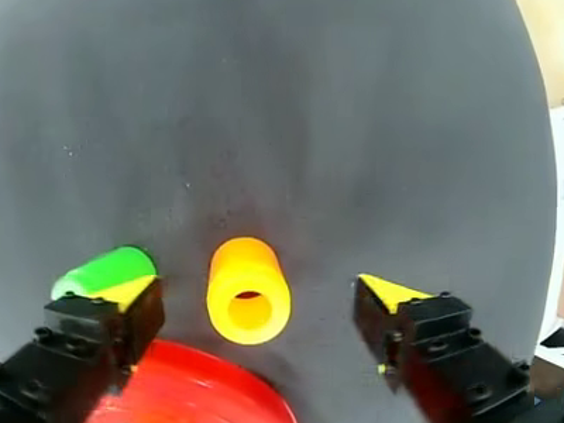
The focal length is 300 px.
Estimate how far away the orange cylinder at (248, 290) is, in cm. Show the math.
True span ≈ 2.6 cm
Opposite edges: (207, 290), (288, 290)
Apparent span = 288 − 207 = 81 px
Distance = focal length × true span ÷ apparent span = 300 × 2.6 ÷ 81 = 9.6 cm
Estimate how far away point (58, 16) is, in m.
0.138
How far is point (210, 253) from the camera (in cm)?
13.8
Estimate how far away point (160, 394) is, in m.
0.110
